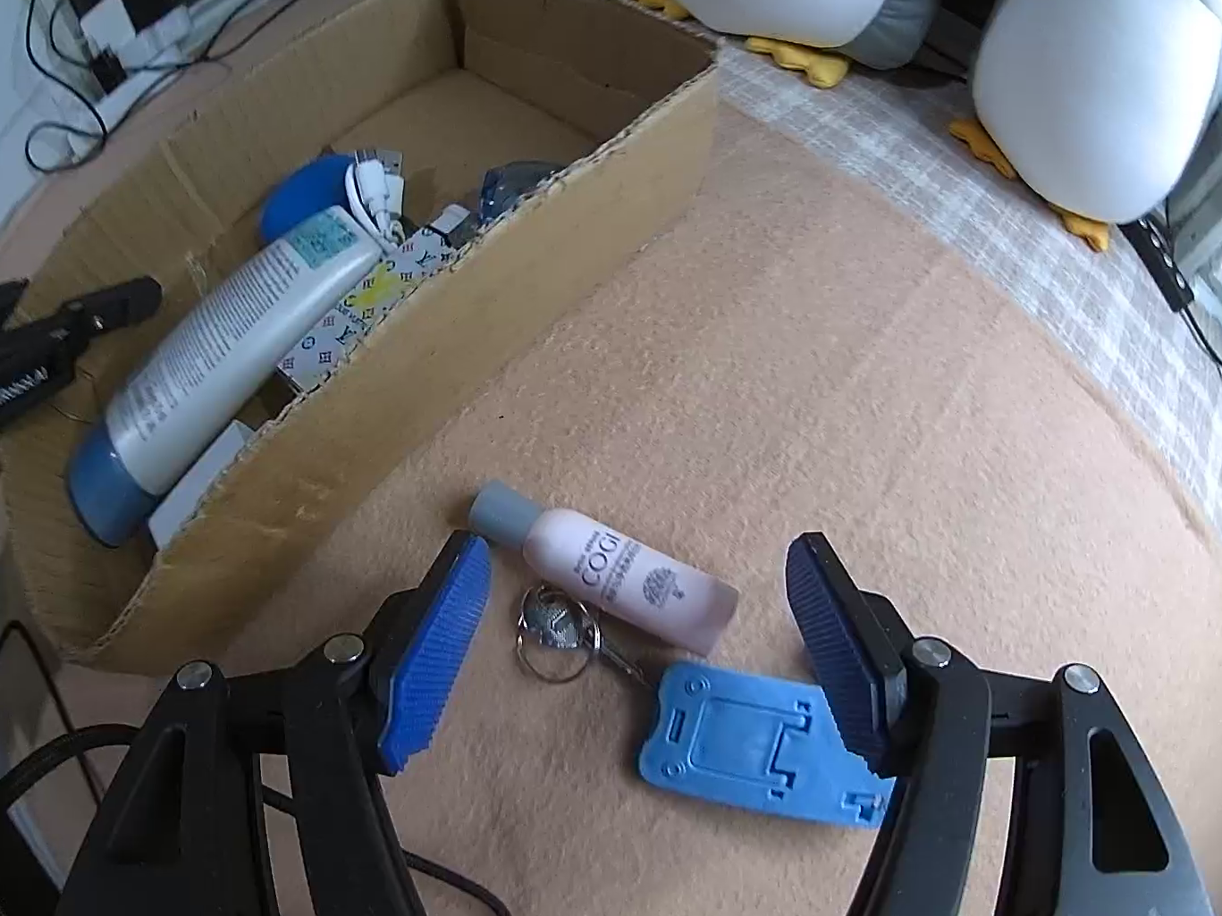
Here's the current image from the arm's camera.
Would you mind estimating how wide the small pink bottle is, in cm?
Just about 2.0 cm.

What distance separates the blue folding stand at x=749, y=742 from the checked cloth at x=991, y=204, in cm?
roughly 24.8 cm

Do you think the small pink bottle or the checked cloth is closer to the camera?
Going with the small pink bottle.

